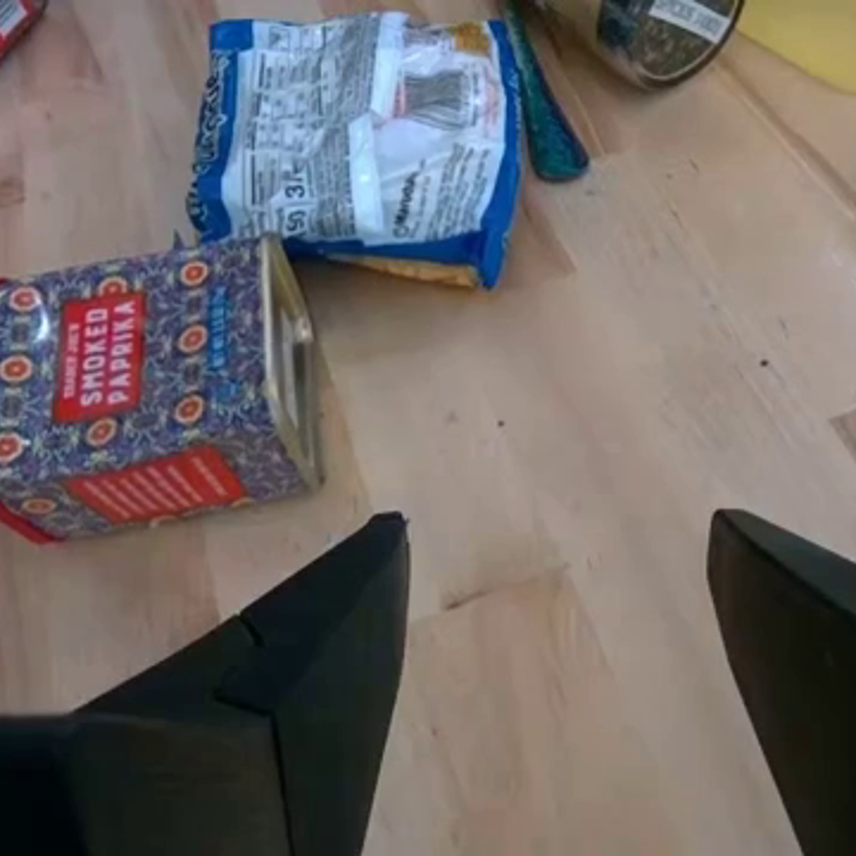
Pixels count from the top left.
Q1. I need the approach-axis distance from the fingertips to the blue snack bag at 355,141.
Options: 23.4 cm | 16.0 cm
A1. 16.0 cm

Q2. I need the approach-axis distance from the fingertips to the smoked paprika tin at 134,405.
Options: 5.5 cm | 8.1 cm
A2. 8.1 cm

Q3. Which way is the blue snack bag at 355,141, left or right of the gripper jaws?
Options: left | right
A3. left

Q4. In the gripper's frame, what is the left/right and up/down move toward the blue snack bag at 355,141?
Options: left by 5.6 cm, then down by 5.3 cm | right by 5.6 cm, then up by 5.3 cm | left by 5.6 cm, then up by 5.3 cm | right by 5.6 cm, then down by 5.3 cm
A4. left by 5.6 cm, then up by 5.3 cm

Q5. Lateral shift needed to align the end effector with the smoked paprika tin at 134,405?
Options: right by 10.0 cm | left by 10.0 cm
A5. left by 10.0 cm

